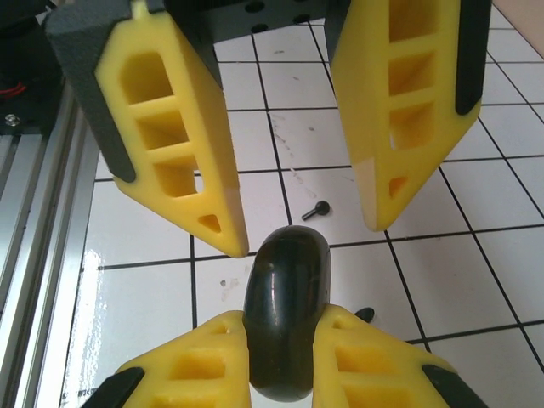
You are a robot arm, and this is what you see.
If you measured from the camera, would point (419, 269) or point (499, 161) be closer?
Between point (419, 269) and point (499, 161), the one that comes first in depth is point (419, 269).
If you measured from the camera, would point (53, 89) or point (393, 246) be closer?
Between point (53, 89) and point (393, 246), the one that comes first in depth is point (393, 246).
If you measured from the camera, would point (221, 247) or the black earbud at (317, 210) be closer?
Between point (221, 247) and the black earbud at (317, 210), the one that comes first in depth is point (221, 247).
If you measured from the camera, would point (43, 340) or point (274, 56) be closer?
Between point (43, 340) and point (274, 56), the one that comes first in depth is point (43, 340).
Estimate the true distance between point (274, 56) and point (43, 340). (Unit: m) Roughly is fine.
The 3D distance between point (274, 56) and point (43, 340) comes to 0.45 m.
